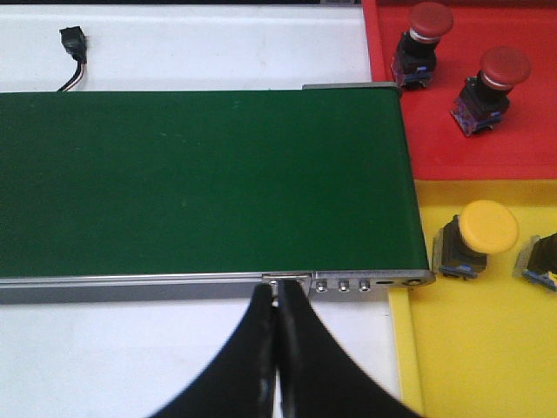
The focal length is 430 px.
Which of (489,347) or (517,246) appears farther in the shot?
(517,246)

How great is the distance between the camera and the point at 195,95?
33.6 cm

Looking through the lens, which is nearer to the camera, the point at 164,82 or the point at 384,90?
the point at 384,90

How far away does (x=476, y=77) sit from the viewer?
0.374 m

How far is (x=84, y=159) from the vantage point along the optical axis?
312mm

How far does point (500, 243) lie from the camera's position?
0.906 feet

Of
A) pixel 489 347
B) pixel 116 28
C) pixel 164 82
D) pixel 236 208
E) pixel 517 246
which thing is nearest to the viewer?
pixel 236 208

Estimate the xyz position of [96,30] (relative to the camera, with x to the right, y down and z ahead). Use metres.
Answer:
(-0.190, -0.179, 0.458)

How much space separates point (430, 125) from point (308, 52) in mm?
145

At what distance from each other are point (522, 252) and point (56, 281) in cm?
34.4

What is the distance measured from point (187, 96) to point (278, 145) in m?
0.084

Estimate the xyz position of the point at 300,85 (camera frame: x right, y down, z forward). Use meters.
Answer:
(0.025, -0.113, 0.428)

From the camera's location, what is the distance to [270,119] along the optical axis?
327 millimetres

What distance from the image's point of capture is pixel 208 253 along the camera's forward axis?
0.928ft

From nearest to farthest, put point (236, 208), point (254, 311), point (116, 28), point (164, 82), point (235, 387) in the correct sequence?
1. point (235, 387)
2. point (254, 311)
3. point (236, 208)
4. point (164, 82)
5. point (116, 28)

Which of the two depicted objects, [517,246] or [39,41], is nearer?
[517,246]

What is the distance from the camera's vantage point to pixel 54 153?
0.314 metres

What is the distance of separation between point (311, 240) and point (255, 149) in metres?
0.081

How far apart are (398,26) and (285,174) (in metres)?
0.253

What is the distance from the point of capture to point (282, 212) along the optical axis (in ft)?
0.970

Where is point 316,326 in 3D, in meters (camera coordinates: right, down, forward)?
(0.008, 0.026, 0.089)

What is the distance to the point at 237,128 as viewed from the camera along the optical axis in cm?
32.4

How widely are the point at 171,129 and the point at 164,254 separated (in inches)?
3.86
